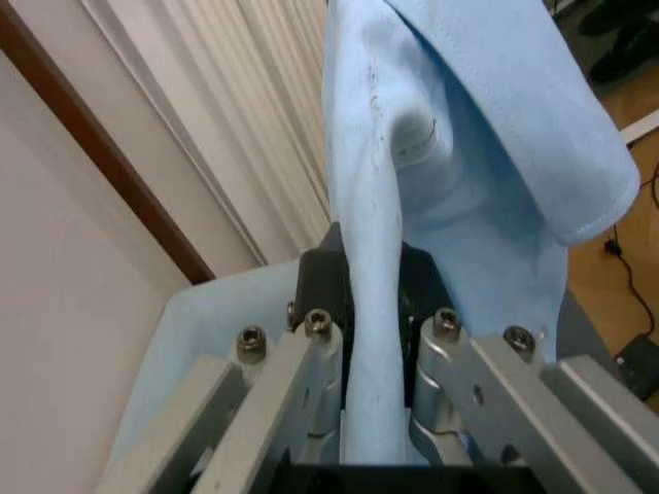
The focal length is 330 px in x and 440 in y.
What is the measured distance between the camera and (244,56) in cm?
92.9

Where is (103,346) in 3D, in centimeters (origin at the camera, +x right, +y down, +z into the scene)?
(-38.2, 12.4, 56.6)

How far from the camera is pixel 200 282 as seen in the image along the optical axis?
2.416 feet

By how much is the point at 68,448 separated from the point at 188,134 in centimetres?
72.0

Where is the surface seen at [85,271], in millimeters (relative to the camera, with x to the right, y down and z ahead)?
(-429, 28, 588)

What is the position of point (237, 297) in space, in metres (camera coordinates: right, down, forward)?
(-0.180, 0.073, 0.677)

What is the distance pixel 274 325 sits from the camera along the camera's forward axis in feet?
2.248

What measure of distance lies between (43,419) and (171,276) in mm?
363

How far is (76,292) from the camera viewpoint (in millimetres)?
557

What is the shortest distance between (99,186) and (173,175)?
0.927 ft

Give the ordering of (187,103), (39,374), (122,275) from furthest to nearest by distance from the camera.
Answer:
1. (187,103)
2. (122,275)
3. (39,374)

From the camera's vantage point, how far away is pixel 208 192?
1121 millimetres

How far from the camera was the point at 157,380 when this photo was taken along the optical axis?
57.2 centimetres

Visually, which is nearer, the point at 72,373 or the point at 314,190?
the point at 72,373

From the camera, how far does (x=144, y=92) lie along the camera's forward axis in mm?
948

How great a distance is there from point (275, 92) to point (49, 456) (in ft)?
2.707

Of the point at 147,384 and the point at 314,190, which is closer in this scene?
the point at 147,384

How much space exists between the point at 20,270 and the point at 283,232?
824mm

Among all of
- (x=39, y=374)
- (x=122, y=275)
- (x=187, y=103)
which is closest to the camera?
(x=39, y=374)

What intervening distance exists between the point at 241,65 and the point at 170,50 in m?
0.189

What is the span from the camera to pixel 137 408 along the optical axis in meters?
0.540

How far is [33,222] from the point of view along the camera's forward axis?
53.2 centimetres
